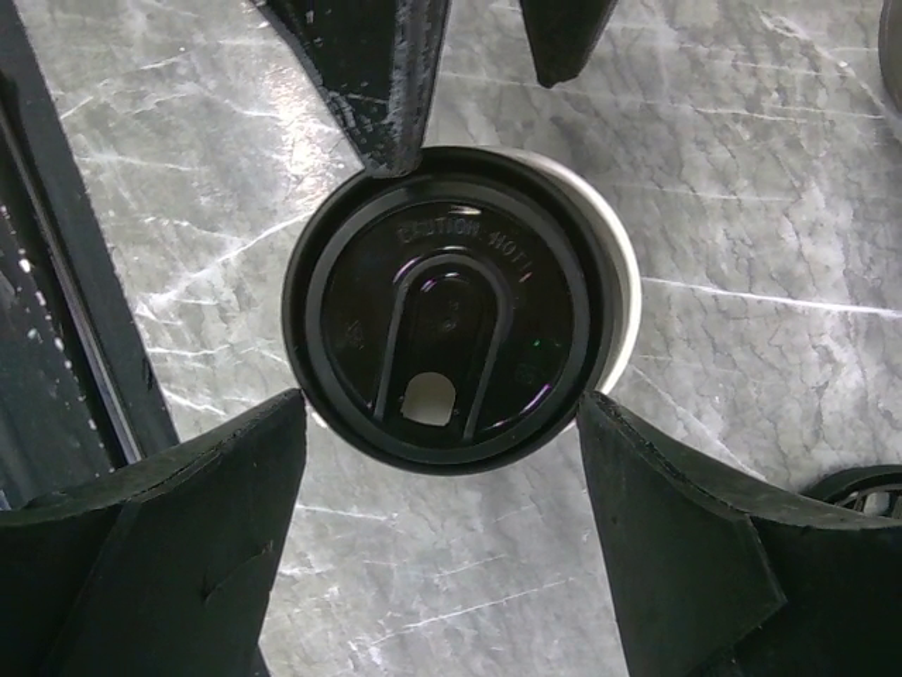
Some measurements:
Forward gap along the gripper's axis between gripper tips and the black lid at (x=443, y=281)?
~0.015 m

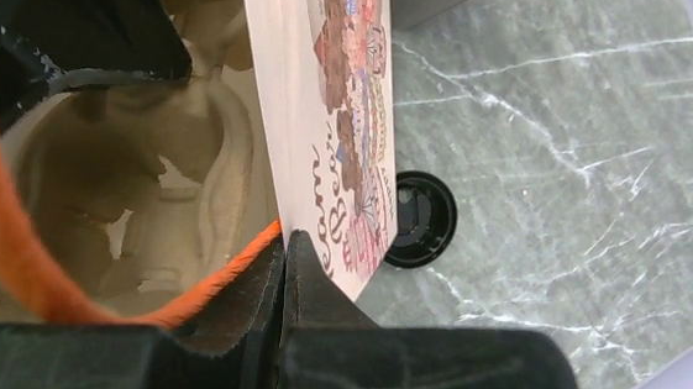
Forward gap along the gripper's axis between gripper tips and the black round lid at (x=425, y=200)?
~0.200 m

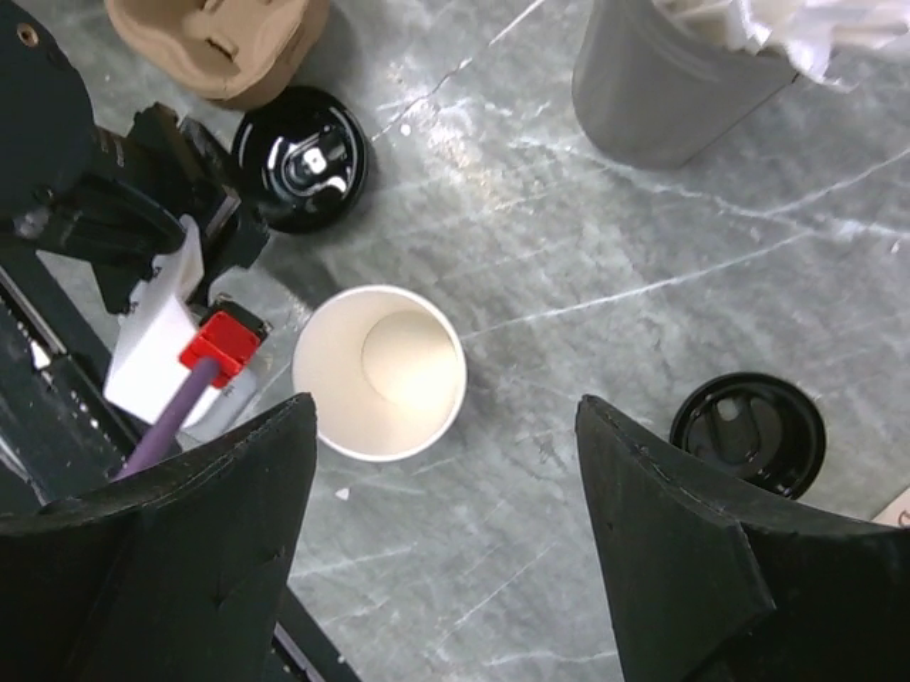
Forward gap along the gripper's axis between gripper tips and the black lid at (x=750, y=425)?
~0.101 m

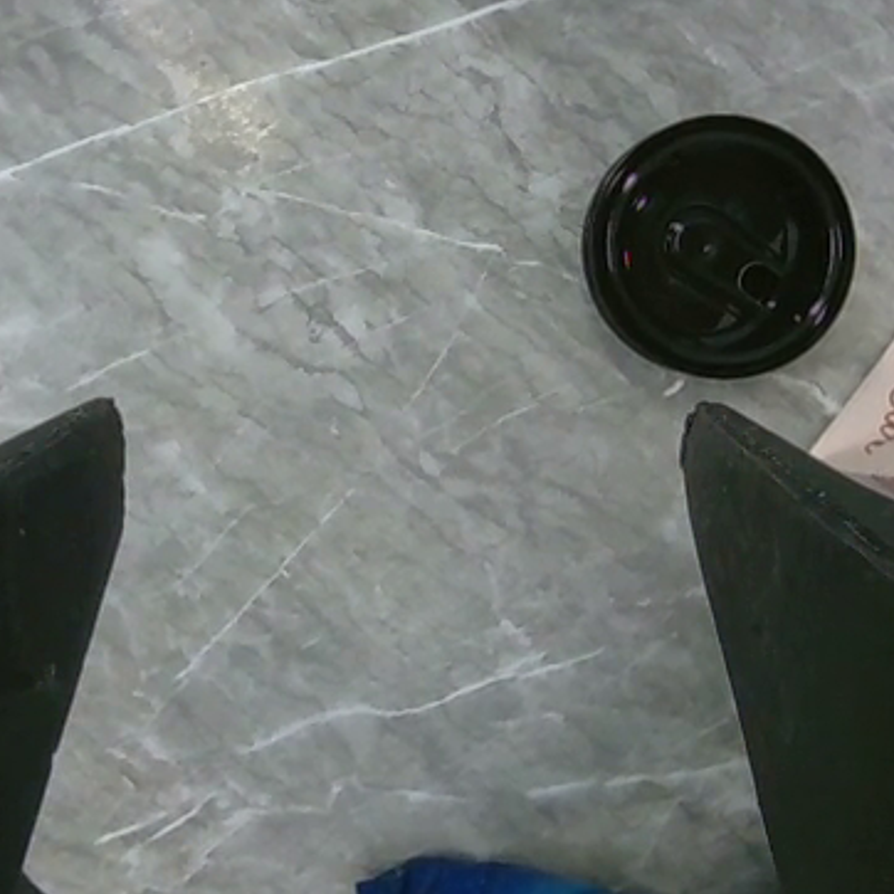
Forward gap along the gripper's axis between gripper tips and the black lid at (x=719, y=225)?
~0.163 m

